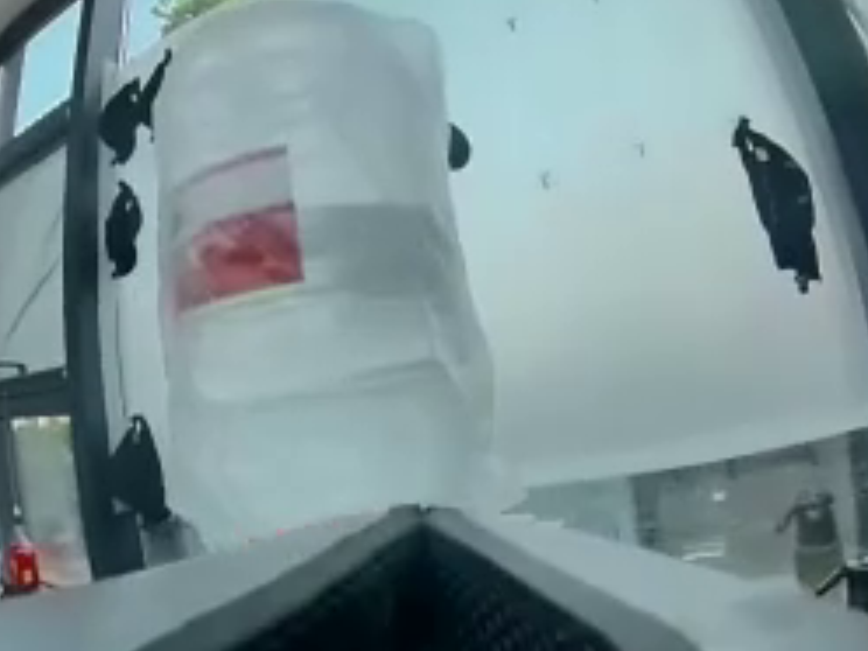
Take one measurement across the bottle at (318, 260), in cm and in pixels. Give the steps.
Actual size ≈ 23.4 cm
Opposite edges: (160, 270), (461, 251)
Apparent size = √((461 - 160)² + (270 - 251)²) = 302 px
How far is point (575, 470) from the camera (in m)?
0.844
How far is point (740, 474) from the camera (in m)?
0.749
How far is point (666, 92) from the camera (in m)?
0.862
